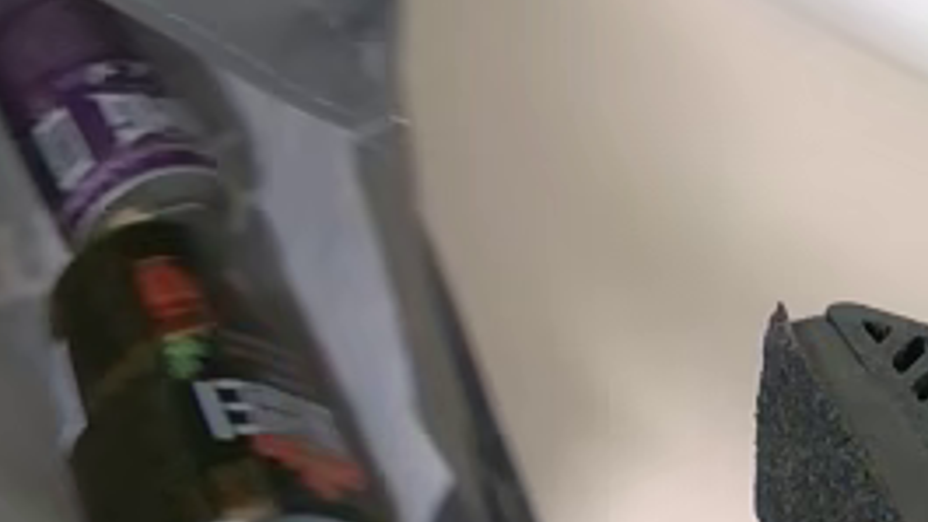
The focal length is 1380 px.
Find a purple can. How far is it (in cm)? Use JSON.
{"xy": [110, 145], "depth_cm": 42.3}
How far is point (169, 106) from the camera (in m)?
0.431
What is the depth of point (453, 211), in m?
0.460
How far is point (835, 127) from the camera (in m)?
0.458
